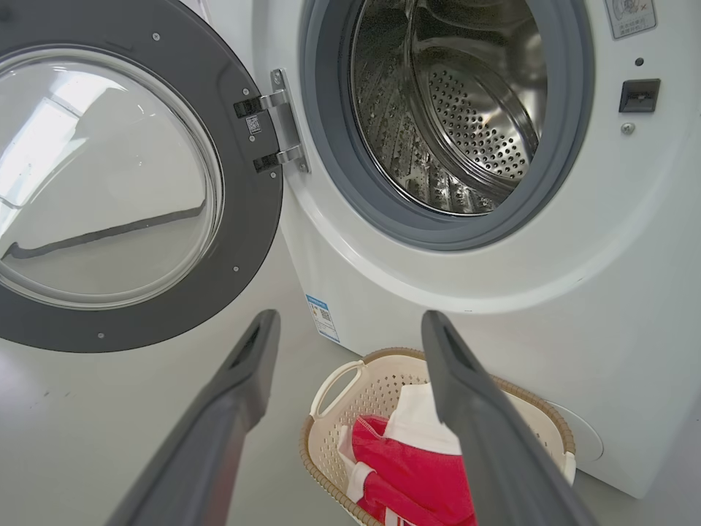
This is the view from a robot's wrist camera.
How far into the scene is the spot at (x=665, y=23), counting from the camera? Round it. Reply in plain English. 9 inches from the camera.
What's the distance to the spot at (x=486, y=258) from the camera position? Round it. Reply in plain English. About 17 inches from the camera.
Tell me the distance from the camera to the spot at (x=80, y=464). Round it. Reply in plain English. Looks like 26 inches.
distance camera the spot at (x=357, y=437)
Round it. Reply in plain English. 20 inches or so.
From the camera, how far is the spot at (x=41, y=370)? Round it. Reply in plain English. 39 inches from the camera.
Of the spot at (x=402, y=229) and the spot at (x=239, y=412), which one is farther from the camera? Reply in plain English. The spot at (x=402, y=229), it's more distant.
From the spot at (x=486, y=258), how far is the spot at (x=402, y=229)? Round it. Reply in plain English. The distance is about 5 inches.
